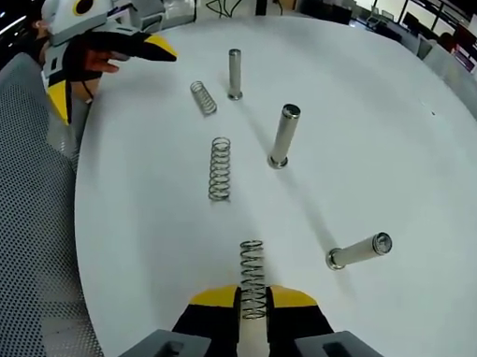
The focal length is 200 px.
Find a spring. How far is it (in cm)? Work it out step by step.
Position in the image: (252, 249)
Edges: (241, 280), (264, 279)
Apparent size = √((264 − 241)² + (280 − 279)²) = 23 px
Actual size ≈ 1.5 cm
Distance = focal length × actual size / apparent size = 200 × 1.5 / 23 = 13.0 cm
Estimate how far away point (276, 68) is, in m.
0.23
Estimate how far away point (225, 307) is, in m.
0.08
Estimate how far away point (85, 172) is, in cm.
15.9
